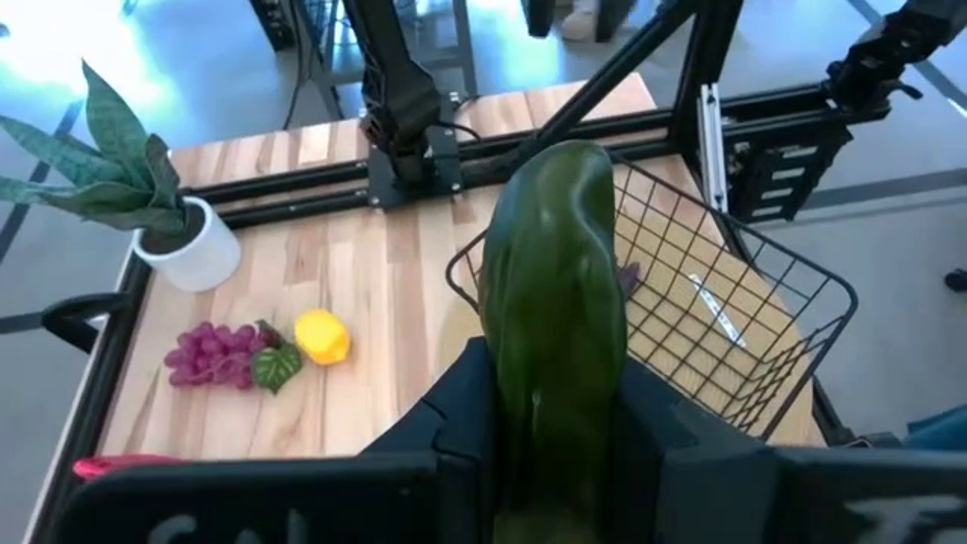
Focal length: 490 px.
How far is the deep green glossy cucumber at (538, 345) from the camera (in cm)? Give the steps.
Physical span ≈ 2.3 cm
Endpoints: (489, 348), (626, 340)
Span in pixels = √((626 - 489)² + (348 - 340)²) = 137 px
Depth = focal length · physical span / span in pixels = 490 · 2.3 / 137 = 8.2 cm
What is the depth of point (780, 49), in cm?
216.6
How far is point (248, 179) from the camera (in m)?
0.703
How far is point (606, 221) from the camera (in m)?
0.086
